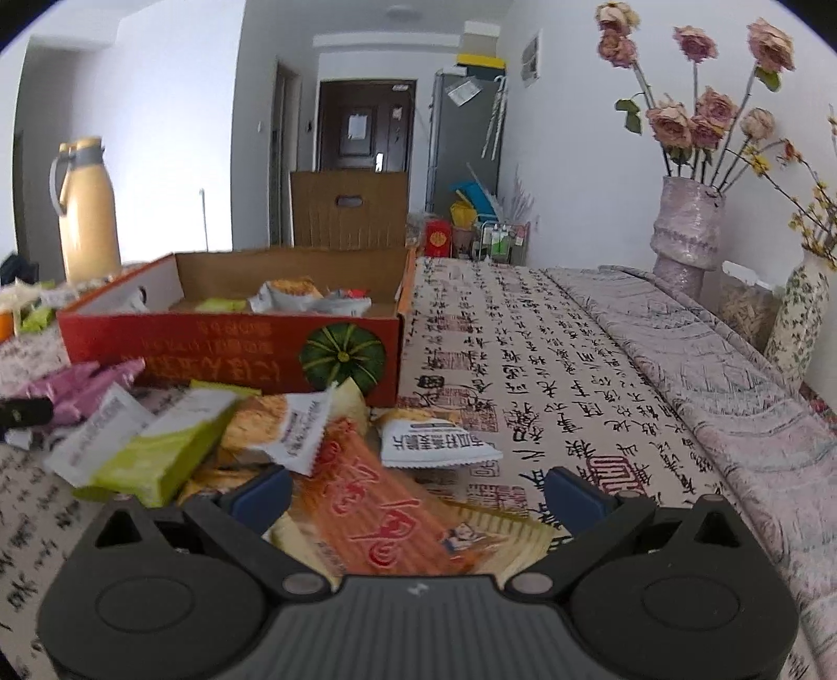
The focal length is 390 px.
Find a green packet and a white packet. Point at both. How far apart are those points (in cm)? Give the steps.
Green packet: pixel (157, 455), depth: about 16.1 cm
White packet: pixel (434, 445), depth: about 19.9 cm
Gap in the image plane: about 14.0 cm
Depth gap = 19.9 - 16.1 = 3.8 cm
Total distance = sqrt(gap in the image plane^2 + depth gap^2) = sqrt(14.0^2 + 3.8^2) = 14.5 cm
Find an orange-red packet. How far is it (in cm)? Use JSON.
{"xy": [377, 513], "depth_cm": 17.1}
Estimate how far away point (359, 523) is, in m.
0.170
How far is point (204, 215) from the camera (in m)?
2.413
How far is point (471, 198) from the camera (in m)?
2.517
